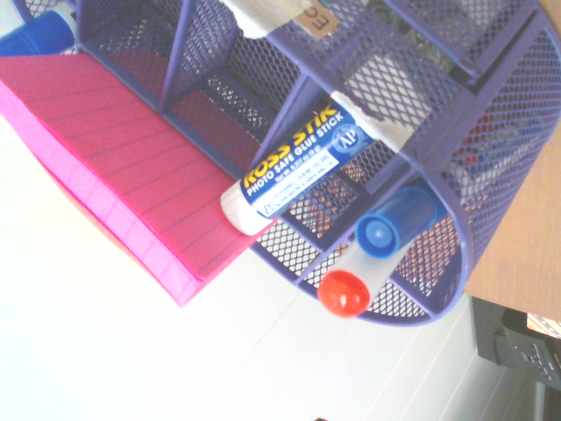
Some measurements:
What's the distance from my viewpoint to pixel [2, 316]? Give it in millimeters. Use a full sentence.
The distance from the camera to pixel [2, 316] is 266 mm.
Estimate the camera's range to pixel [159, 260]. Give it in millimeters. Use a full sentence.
The distance between the camera and pixel [159, 260] comes out to 177 mm.
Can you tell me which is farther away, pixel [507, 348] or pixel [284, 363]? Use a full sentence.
Of the pair pixel [507, 348] and pixel [284, 363], the one farther out is pixel [507, 348].
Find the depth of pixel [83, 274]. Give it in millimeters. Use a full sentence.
Pixel [83, 274] sits 295 mm from the camera.
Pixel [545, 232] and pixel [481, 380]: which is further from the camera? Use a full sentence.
Given pixel [545, 232] and pixel [481, 380], the farther one from the lens is pixel [481, 380].
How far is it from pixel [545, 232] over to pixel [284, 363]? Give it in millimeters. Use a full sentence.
Taking depth into account, pixel [545, 232] and pixel [284, 363] are 273 mm apart.
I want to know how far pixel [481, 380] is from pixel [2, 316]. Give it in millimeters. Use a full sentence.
The vector from pixel [481, 380] to pixel [2, 316] has a length of 1026 mm.
